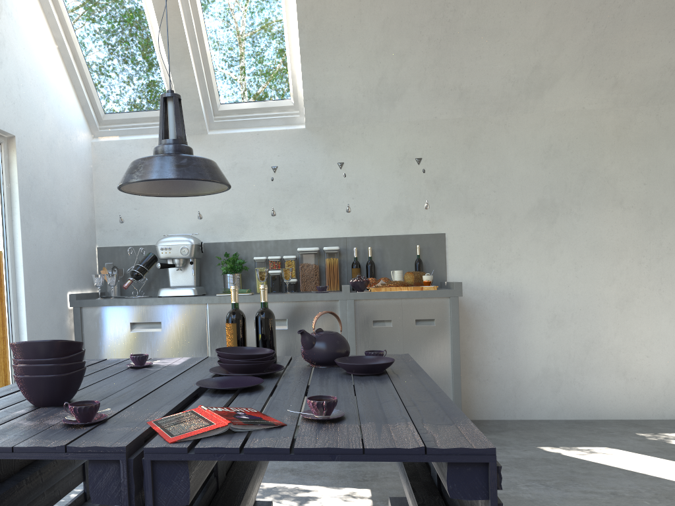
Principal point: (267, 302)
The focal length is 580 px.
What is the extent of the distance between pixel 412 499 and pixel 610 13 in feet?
12.1

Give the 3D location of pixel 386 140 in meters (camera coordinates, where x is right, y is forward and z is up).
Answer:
(0.96, 4.54, 1.28)

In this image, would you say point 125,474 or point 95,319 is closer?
point 125,474

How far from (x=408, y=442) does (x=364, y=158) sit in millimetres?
3621

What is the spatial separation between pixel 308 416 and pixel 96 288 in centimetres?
366

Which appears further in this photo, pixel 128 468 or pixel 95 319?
pixel 95 319

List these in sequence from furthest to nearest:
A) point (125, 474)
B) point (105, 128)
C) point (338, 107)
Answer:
point (105, 128), point (338, 107), point (125, 474)

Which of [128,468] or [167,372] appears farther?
[167,372]

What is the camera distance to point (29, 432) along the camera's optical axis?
147cm

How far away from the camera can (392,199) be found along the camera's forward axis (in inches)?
179

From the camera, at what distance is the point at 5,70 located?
359cm

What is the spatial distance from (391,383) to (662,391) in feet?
11.7

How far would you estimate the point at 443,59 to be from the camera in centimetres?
412

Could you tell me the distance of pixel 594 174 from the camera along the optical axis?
436cm

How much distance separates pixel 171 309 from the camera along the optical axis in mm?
4247

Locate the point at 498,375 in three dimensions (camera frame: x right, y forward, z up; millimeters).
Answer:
(1808, 4512, -577)

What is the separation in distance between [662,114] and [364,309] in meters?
2.69

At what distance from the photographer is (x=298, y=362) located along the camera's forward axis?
2535 millimetres

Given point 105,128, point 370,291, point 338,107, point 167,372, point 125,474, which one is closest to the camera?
point 125,474

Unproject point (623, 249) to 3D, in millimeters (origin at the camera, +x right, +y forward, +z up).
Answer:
(2707, 4357, 399)

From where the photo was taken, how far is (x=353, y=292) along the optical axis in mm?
4132

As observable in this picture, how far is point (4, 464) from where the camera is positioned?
2125mm

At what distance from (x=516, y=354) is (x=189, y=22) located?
346 cm
